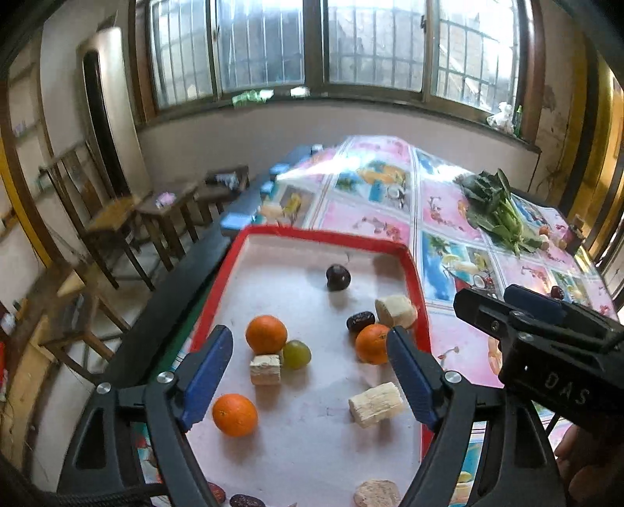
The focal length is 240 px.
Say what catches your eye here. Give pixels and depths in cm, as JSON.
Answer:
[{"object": "grape", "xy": [296, 354], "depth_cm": 18.0}, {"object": "red-rimmed tray", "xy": [324, 236], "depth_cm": 26.7}, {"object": "plum", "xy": [338, 277], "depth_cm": 23.2}]

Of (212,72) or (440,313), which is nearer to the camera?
(440,313)

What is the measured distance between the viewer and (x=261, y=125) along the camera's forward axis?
3.708ft

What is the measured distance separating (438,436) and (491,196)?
0.47 metres

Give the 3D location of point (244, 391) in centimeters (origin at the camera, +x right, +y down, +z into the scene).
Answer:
(-5.3, 10.4, 17.2)

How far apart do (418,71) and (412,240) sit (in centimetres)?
124.5

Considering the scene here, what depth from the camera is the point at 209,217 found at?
1.10 meters

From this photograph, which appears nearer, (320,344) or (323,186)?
(320,344)

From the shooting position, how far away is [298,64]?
100.7cm

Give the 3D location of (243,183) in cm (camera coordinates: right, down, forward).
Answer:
(-32.0, -38.9, 109.4)

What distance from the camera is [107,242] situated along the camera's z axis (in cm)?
94.5

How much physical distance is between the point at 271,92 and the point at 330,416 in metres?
1.41

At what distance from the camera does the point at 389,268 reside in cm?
26.6

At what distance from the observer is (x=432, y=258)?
0.29 m

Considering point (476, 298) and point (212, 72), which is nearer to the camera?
point (476, 298)

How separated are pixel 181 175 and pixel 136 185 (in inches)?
13.22

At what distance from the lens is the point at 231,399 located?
0.14 metres

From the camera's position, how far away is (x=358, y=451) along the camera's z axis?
5.44 inches
